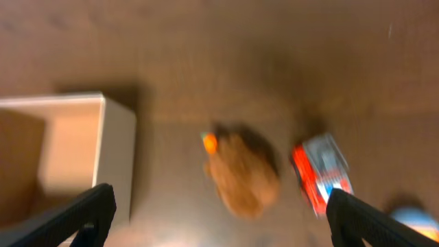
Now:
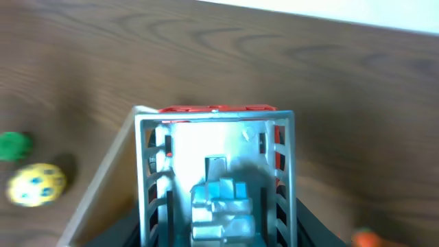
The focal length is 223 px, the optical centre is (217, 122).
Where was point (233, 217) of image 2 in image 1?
out of view
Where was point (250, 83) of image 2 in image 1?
[109, 44]
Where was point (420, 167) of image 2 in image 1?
[256, 67]
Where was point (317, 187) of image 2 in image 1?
[182, 113]
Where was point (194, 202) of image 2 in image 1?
out of view
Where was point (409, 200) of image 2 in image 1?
[252, 95]
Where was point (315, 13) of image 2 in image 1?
out of view
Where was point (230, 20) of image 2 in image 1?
out of view
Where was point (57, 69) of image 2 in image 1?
out of view
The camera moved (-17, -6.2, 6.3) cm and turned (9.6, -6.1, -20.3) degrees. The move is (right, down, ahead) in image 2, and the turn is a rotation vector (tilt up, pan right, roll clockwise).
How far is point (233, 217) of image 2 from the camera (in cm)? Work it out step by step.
Match in image 1: out of view, so can't triangulate
Depth by eye ≈ 7.0 cm
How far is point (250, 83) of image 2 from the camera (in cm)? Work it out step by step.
Match in image 1: (109, 44)
Lens distortion: small
Without the rotation = (109, 44) rotated by (-9.6, 6.1, 20.3) degrees = (165, 60)
Parallax in x = 165 − 250 = -85 px
Pixels from centre = 165 − 217 = -52 px
Depth = (focal length × move right − pixels from centre × move ahead) ÷ parallax = (223 × (-17) − (-52) × 6.3) ÷ (-85) = (-3791 − (-327.6)) ÷ (-85) = -3463.4 ÷ (-85) = 40.7 cm
